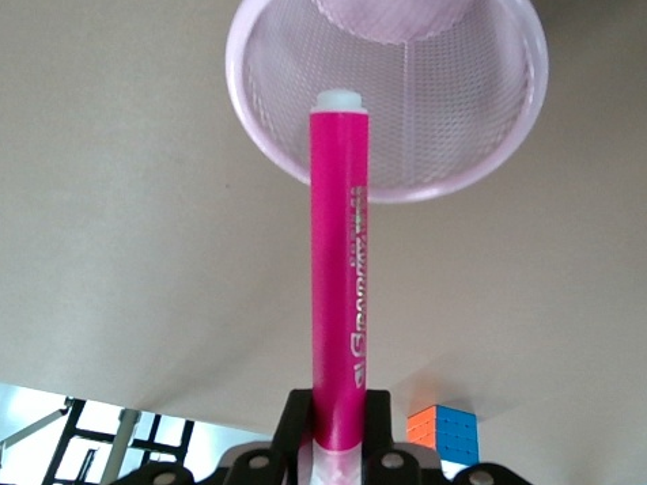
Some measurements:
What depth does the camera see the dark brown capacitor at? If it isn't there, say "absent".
absent
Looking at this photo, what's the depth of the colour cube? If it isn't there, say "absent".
Roughly 58.8 cm
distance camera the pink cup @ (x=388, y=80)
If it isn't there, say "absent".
Roughly 20.9 cm
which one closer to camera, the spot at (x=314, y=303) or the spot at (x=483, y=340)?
The spot at (x=314, y=303)
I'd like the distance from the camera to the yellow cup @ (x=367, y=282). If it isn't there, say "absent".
absent
